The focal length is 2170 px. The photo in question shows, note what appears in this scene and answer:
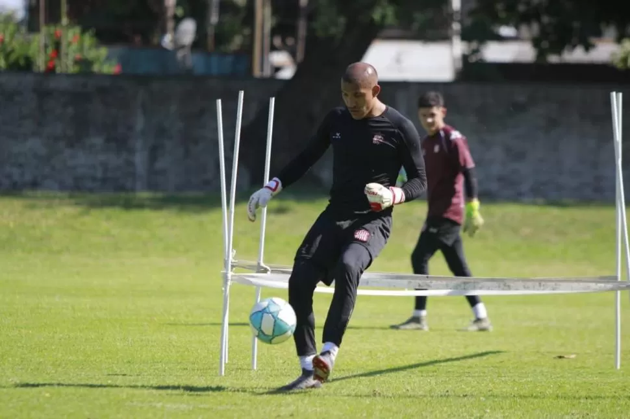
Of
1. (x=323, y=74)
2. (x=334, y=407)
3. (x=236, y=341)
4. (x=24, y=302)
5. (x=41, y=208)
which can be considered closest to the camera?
(x=334, y=407)

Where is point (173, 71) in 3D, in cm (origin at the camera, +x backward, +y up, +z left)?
(-6619, 422, 432)

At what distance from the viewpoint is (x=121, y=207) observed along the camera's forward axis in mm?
44187

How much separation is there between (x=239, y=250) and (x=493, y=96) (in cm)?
1244

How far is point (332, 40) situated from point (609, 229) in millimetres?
9002

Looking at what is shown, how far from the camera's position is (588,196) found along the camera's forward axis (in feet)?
165

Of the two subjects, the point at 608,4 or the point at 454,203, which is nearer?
the point at 454,203

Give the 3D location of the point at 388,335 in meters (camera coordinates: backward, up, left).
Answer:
(-22.16, -1.29, -0.75)

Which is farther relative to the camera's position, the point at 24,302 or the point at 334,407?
the point at 24,302

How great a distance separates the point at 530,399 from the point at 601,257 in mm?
26234

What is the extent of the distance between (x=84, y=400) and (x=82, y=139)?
36.2 m

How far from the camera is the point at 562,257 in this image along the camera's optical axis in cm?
4066

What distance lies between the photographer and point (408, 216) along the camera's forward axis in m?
44.4

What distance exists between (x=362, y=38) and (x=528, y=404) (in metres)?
34.9

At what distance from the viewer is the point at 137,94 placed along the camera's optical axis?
4950cm

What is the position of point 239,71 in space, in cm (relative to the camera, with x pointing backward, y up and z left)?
(-6975, 447, 242)

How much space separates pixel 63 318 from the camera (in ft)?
68.9

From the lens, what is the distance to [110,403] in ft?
42.5

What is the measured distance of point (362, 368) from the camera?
1706 cm

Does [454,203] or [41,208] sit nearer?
[454,203]

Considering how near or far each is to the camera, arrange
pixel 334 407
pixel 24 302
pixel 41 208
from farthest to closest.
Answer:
pixel 41 208 > pixel 24 302 > pixel 334 407

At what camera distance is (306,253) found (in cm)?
1497

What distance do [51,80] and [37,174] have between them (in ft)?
7.14
